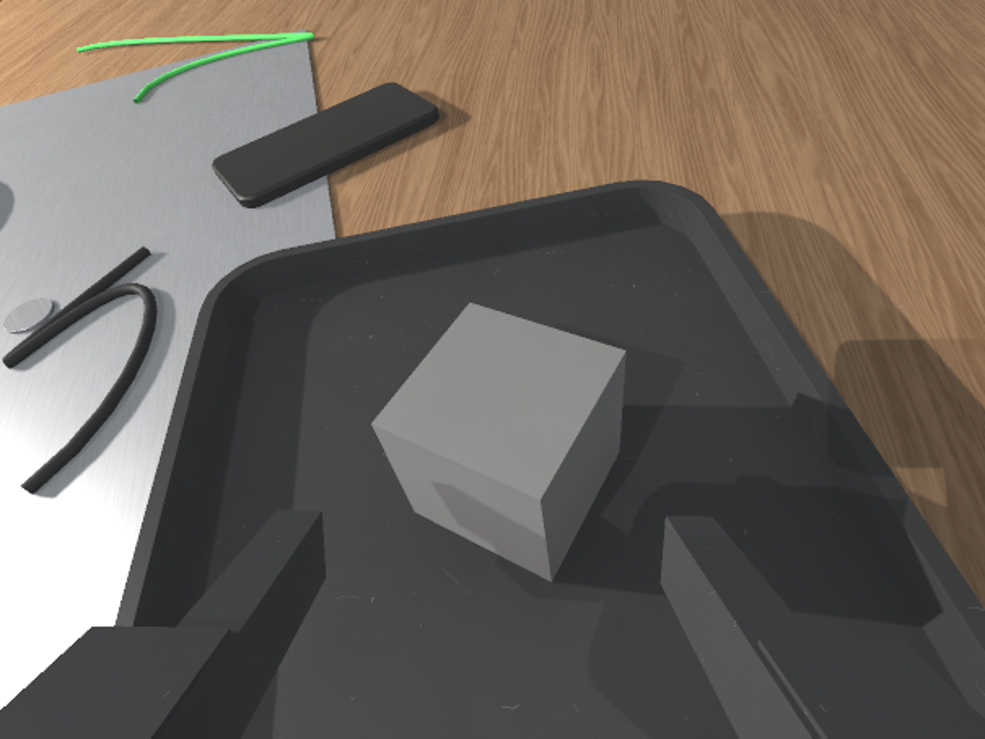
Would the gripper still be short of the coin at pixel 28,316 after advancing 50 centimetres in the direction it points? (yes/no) no
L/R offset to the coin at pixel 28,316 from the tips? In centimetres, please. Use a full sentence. To be in line with the coin at pixel 28,316, the fingertips should slide 24.8 centimetres to the left.
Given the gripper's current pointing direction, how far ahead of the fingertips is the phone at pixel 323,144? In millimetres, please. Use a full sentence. For the fingertips to be even with the phone at pixel 323,144, the arm must advance 281 millimetres.
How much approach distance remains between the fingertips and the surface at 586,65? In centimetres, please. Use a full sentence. The remaining forward travel before the fingers are even with the surface at 586,65 is 33.9 centimetres.
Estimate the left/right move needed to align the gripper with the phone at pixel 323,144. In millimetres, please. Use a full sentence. With respect to the gripper tips, the lateral displacement of the phone at pixel 323,144 is 110 millimetres to the left.
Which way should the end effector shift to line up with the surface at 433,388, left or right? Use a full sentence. To center on the surface at 433,388, the arm must translate left.
